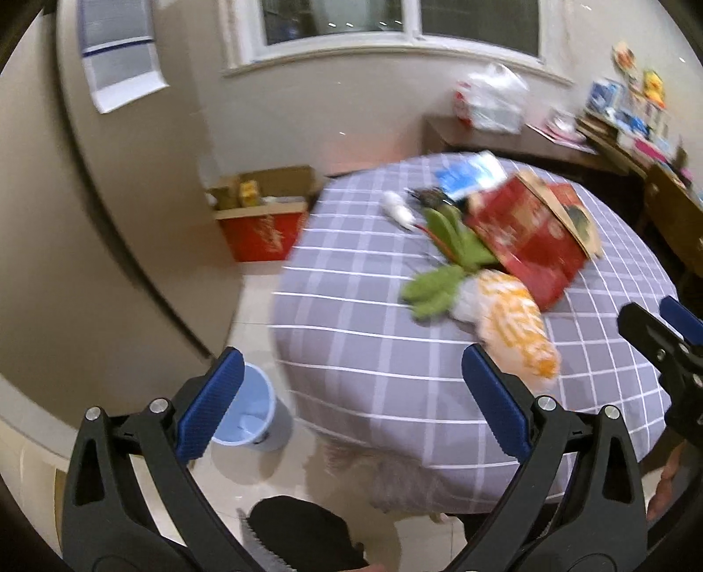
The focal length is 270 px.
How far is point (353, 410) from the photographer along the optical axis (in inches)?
7.05

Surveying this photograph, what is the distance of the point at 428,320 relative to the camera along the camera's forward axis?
22.2 centimetres

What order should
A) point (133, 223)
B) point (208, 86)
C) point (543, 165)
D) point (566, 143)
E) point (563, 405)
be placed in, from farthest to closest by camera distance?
point (208, 86)
point (566, 143)
point (543, 165)
point (133, 223)
point (563, 405)

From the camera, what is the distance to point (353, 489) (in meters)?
0.619

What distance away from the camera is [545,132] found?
880 millimetres

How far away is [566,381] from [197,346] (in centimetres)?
101.8

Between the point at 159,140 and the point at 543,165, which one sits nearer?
the point at 159,140

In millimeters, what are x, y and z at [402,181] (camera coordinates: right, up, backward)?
(74, 141, -403)

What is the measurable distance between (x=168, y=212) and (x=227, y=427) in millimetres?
698

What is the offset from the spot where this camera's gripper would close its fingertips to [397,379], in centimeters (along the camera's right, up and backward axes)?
(3.2, -4.5, -5.6)

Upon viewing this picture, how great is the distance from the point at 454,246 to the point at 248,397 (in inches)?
32.56

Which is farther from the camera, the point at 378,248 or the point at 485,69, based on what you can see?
the point at 485,69

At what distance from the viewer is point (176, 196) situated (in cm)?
70.7

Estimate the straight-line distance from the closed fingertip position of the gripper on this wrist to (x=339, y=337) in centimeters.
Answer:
8.9

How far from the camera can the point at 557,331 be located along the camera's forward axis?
19.6 centimetres

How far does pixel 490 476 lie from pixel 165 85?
105.1 centimetres

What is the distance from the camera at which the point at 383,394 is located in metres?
0.179

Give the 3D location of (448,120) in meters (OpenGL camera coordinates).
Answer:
(0.375, 0.603, -0.918)

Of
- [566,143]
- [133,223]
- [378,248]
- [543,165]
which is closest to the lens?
[378,248]

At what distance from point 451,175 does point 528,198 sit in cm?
16.5

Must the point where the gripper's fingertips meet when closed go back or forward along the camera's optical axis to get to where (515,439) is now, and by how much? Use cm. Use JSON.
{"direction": "back", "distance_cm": 7.0}

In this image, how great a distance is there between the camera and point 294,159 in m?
1.186

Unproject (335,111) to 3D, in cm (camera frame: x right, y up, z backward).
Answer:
(-8.3, 68.4, -101.8)

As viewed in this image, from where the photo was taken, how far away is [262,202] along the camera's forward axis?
1.267 m

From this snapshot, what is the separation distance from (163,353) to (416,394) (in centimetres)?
76.8

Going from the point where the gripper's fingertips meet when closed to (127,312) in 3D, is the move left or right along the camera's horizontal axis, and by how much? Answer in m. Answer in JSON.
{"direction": "left", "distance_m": 0.569}

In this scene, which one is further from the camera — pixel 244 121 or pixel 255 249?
pixel 255 249
